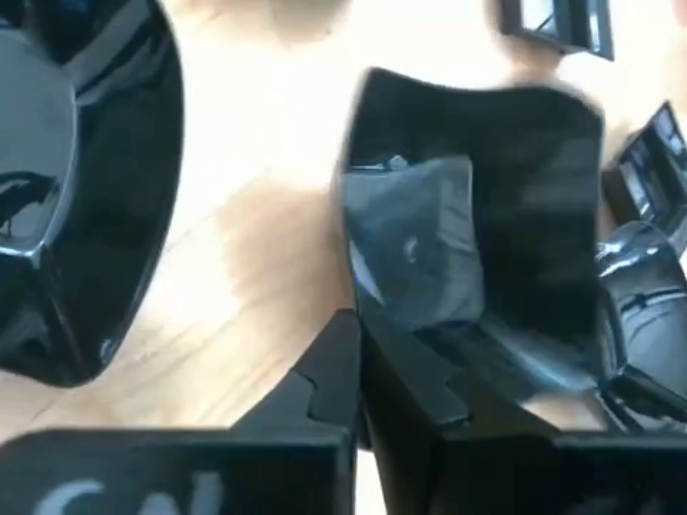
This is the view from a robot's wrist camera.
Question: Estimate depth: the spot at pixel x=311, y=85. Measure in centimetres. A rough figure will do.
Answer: 15 centimetres from the camera.

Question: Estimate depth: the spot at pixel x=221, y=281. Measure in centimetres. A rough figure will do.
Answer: 12 centimetres from the camera.

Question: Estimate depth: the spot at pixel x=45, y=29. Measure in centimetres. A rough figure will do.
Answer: 10 centimetres from the camera.

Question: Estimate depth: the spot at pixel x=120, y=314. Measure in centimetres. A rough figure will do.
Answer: 9 centimetres from the camera.

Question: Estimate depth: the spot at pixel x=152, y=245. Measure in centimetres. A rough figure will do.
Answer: 10 centimetres from the camera.

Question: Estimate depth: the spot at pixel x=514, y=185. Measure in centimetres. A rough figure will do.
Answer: 15 centimetres from the camera.

